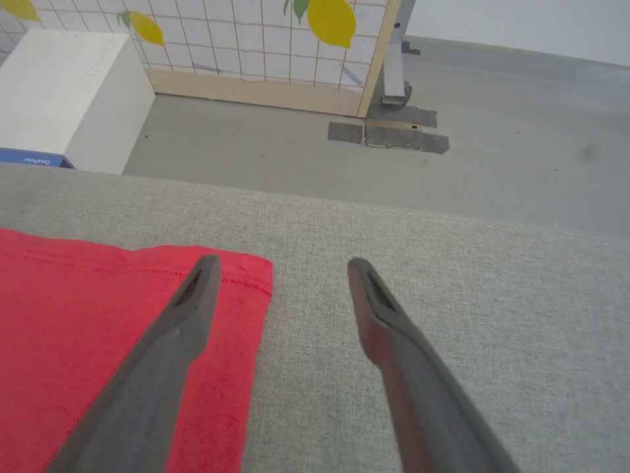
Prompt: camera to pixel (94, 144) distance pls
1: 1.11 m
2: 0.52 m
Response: 2

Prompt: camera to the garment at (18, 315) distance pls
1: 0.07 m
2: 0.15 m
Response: 2

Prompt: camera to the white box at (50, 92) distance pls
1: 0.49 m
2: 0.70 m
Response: 1

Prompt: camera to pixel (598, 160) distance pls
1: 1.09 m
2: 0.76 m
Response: 2

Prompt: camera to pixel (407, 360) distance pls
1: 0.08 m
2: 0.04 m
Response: 1

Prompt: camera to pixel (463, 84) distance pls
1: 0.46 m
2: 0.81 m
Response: 2

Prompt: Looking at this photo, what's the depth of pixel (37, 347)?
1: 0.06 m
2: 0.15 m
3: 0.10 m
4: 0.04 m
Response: 2

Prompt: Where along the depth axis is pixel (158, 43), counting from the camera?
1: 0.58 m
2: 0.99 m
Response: 1

